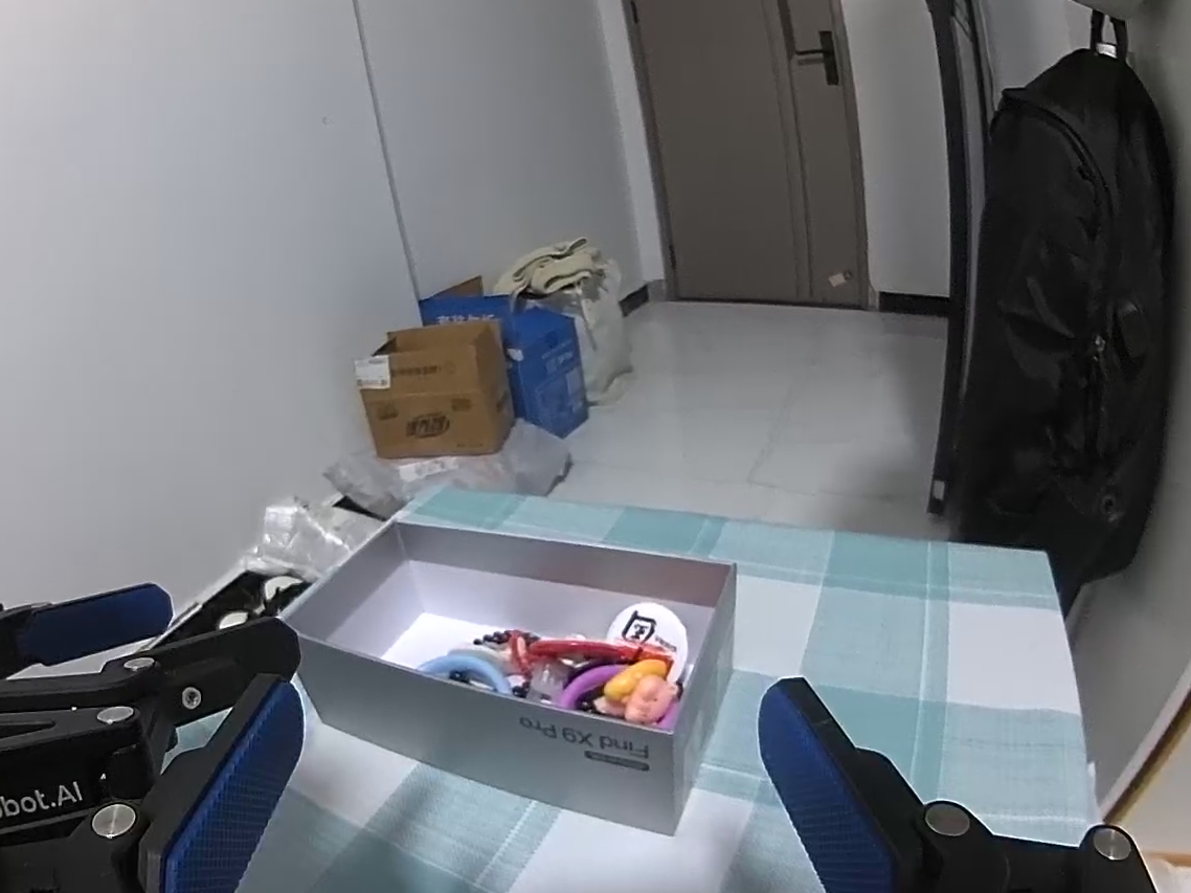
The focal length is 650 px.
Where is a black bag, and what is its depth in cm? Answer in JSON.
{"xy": [1066, 381], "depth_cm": 33.5}
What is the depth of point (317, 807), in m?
0.251
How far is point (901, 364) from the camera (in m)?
1.655
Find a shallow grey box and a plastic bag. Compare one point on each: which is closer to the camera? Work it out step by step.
Shallow grey box: at (589, 764), depth ≈ 21.3 cm
Plastic bag: at (531, 462), depth ≈ 127.2 cm
Depths: 21.3 < 127.2
Closer: shallow grey box
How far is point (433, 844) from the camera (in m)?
0.229
